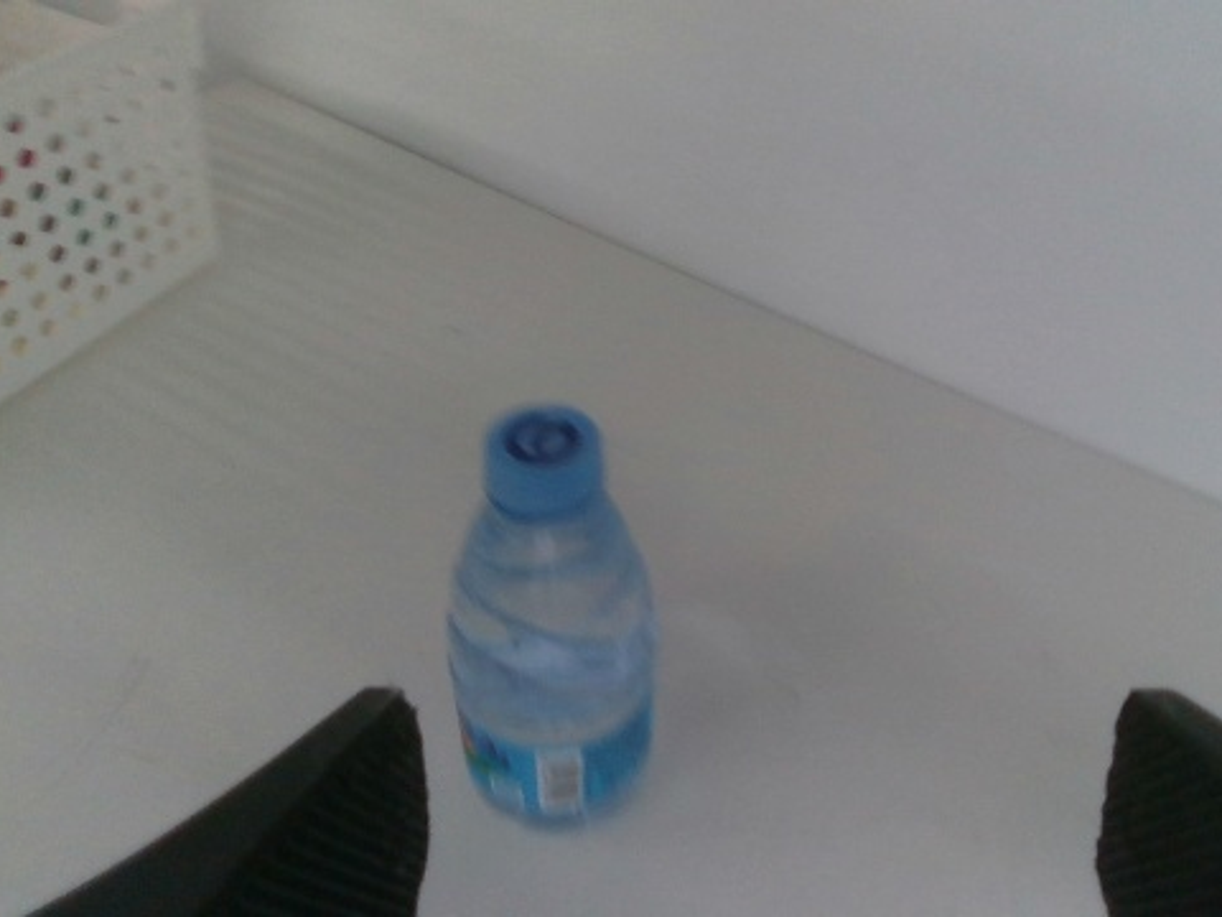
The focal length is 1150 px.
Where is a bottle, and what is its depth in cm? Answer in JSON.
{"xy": [551, 635], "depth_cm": 32.0}
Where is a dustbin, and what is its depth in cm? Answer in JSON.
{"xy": [24, 233], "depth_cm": 49.4}
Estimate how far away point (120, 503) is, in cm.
50.4
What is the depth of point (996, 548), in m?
0.518
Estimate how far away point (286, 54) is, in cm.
73.0
